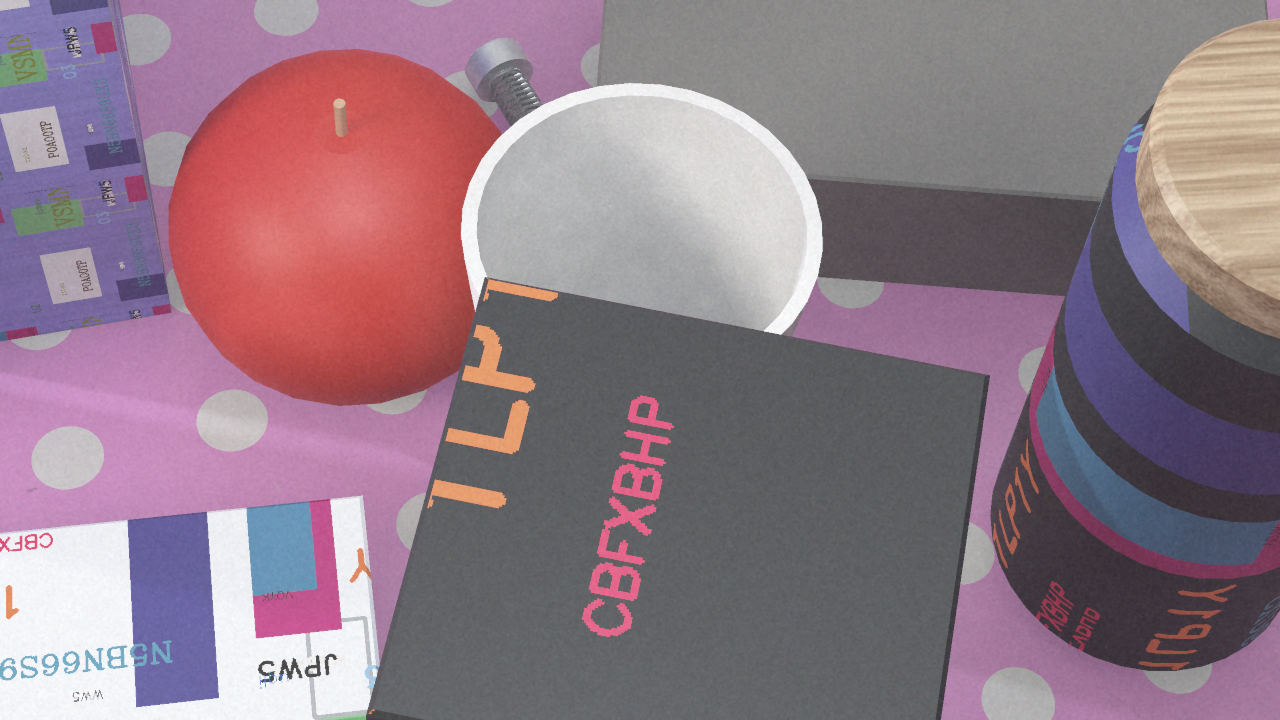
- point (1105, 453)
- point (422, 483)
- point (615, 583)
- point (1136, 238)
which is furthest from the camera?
point (422, 483)

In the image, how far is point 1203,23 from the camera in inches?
23.54

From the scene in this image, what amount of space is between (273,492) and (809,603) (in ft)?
0.843

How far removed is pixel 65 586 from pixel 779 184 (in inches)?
6.59

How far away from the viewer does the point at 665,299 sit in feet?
1.814

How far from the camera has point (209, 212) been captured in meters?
0.532

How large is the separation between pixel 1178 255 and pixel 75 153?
234 millimetres

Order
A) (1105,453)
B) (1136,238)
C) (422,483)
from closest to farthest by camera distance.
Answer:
1. (1136,238)
2. (1105,453)
3. (422,483)

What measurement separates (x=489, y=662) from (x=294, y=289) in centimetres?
21.2

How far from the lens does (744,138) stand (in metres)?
0.501

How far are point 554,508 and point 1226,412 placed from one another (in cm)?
16.7

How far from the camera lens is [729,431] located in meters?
0.347

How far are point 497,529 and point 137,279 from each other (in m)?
0.260

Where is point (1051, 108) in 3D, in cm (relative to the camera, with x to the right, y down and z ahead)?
(9.6, -5.9, 58.3)

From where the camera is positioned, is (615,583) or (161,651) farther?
(161,651)

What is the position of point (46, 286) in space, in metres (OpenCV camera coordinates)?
(-0.135, -0.017, 0.569)

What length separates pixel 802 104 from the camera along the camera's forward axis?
579 mm

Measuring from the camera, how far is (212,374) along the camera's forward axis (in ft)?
1.913

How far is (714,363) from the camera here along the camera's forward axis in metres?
0.352

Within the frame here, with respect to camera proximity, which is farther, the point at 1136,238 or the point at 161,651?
the point at 161,651

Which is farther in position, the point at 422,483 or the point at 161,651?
the point at 422,483

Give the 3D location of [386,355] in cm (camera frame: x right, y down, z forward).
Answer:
(-5.4, -0.1, 53.6)

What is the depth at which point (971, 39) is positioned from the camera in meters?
0.592
